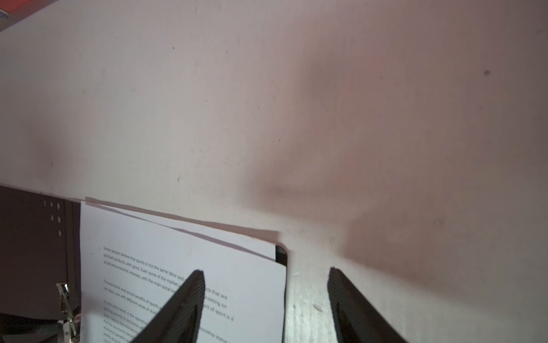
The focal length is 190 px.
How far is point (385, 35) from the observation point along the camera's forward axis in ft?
0.310

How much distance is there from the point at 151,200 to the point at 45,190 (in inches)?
7.13

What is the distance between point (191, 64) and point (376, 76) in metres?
0.121

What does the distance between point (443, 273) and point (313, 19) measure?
0.453 feet

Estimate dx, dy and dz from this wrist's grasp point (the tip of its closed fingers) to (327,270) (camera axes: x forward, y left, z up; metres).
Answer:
(0.016, -0.037, -0.003)

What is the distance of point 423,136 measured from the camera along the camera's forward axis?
9.1cm

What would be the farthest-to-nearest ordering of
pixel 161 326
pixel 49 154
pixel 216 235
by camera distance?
pixel 49 154, pixel 216 235, pixel 161 326

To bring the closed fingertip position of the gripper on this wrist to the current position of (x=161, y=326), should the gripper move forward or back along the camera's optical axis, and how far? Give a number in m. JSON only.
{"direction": "back", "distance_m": 0.033}

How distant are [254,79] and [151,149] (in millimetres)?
102

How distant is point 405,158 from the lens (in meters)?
0.094

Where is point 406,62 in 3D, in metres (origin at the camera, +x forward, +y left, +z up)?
(0.092, -0.068, 0.049)

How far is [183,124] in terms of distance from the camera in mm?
145

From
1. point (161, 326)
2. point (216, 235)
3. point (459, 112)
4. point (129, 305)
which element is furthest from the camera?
point (129, 305)

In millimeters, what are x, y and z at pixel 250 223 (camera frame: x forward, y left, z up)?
(127, 10, -32)

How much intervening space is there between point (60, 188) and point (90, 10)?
0.177 metres

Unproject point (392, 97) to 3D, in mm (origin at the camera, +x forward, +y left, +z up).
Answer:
(95, -63, 34)

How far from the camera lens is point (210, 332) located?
0.144 metres

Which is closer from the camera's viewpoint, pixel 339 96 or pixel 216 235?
pixel 339 96

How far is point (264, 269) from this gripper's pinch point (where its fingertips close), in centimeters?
3.2

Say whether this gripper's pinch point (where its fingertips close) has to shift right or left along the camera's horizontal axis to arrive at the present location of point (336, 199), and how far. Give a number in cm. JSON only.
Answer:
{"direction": "right", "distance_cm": 4.1}

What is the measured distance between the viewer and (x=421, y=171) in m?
0.091

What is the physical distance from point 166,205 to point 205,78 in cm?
9.7

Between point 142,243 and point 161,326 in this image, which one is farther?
point 142,243

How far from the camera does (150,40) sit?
0.504 ft

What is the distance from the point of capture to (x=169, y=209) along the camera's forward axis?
0.154 m

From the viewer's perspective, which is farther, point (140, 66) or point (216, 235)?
point (140, 66)

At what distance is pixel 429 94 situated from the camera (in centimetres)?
8.9
